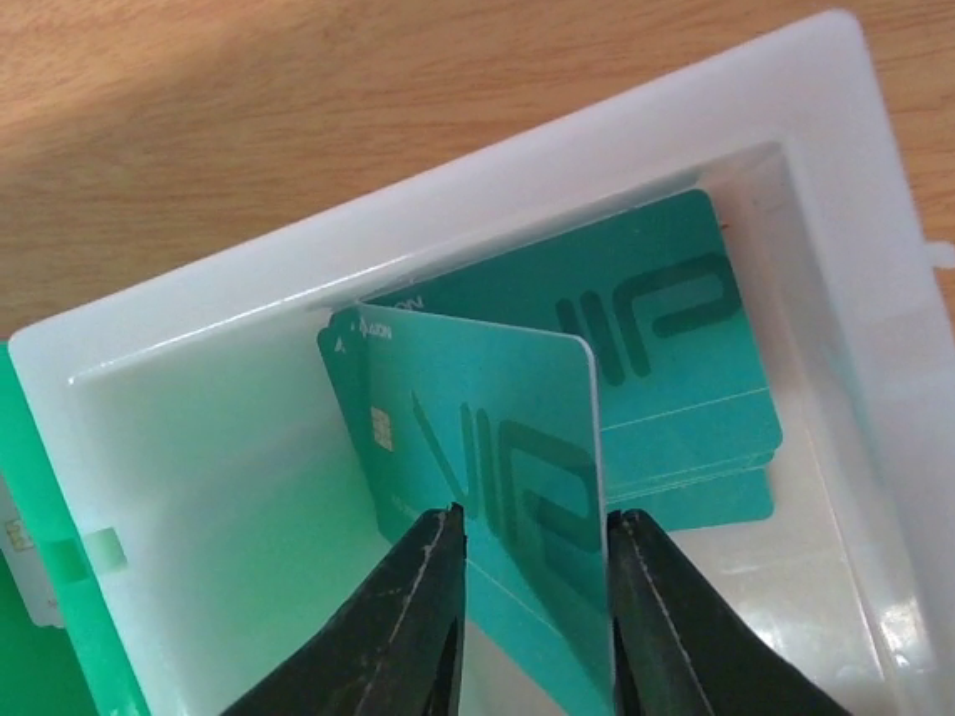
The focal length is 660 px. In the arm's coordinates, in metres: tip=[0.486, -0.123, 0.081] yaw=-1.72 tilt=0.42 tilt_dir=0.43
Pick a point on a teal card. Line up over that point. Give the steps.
Teal card: at (470, 414)
Spot straight below the gripper: (540, 532)
Offset right in the image ≈ -0.016 m
Offset up in the image ≈ 0.014 m
Image right, in the arm's axes = (cos(yaw), sin(yaw)) = (cos(-1.72), sin(-1.72)) = (-0.149, -0.989)
Image up, in the arm's axes = (-sin(yaw), cos(yaw)) = (0.989, -0.149)
Move = offset right × image right + offset up × image up = -0.016 × (-0.149, -0.989) + 0.014 × (0.989, -0.149) = (0.016, 0.014) m
New position = tip + move = (0.486, -0.123) + (0.016, 0.014) = (0.502, -0.109) m
Length of the move = √(0.016² + 0.014²) = 0.021 m
Lined up before moving (within 0.02 m)? 0.021 ≥ 0.02, so no
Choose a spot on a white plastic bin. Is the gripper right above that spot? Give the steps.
White plastic bin: at (179, 397)
Spot straight below the gripper: (540, 532)
Offset right in the image ≈ -0.061 m
Offset up in the image ≈ 0.017 m
Image right, in the arm's axes = (cos(yaw), sin(yaw)) = (cos(-1.72), sin(-1.72)) = (-0.149, -0.989)
Image up, in the arm's axes = (-sin(yaw), cos(yaw)) = (0.989, -0.149)
Move = offset right × image right + offset up × image up = -0.061 × (-0.149, -0.989) + 0.017 × (0.989, -0.149) = (0.026, 0.058) m
New position = tip + move = (0.486, -0.123) + (0.026, 0.058) = (0.512, -0.065) m
Length of the move = √(0.026² + 0.058²) = 0.064 m
Lined up (within 0.02 m)? 0.064 ≥ 0.02, so no
